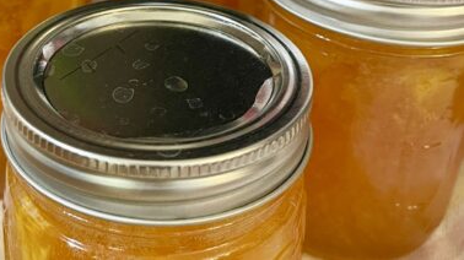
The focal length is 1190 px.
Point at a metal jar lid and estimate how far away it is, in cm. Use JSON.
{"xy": [157, 112], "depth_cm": 28.9}
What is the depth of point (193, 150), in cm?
27.5
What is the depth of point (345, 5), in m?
0.325
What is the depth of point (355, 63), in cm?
33.1
